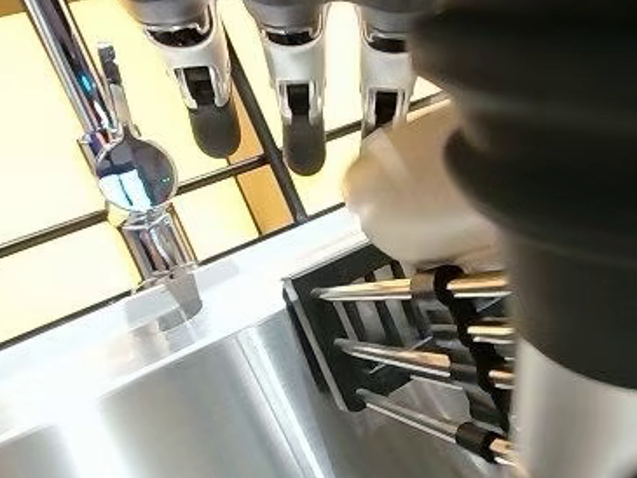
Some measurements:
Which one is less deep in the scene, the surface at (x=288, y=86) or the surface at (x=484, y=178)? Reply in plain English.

Closer: the surface at (x=484, y=178)

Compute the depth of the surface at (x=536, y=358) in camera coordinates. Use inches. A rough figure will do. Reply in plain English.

Estimated at 3 inches.

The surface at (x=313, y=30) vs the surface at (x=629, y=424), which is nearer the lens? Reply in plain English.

The surface at (x=629, y=424), I think.

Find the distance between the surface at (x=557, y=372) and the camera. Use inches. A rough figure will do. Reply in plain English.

I'd estimate 3 inches.

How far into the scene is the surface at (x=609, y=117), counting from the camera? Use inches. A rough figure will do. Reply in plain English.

Around 2 inches.

